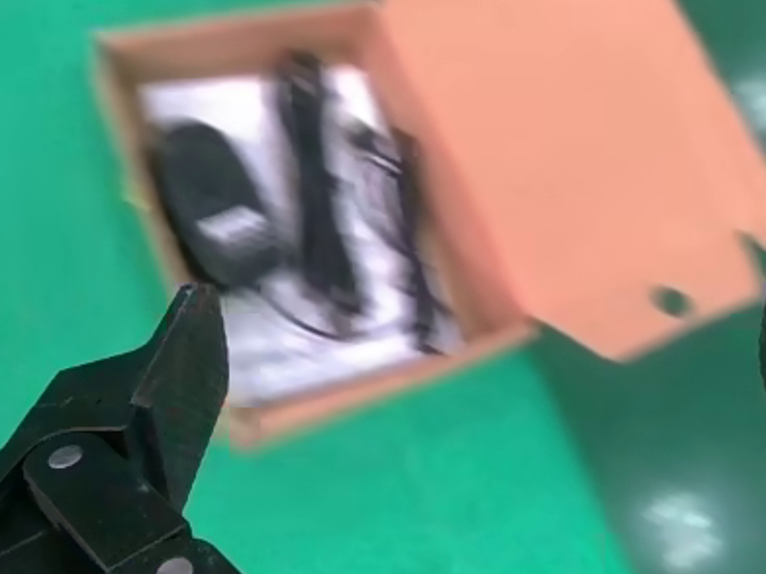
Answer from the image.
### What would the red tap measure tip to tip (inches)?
Not in frame.

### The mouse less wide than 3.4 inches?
Yes.

